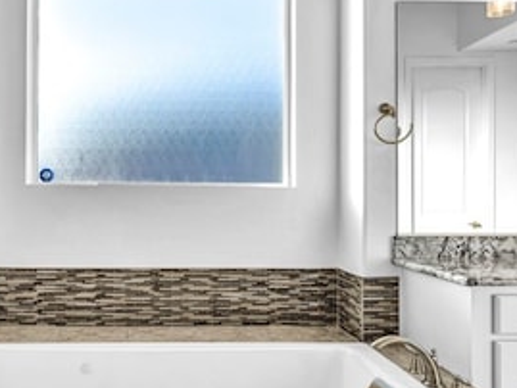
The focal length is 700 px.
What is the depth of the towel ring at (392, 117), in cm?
277.3
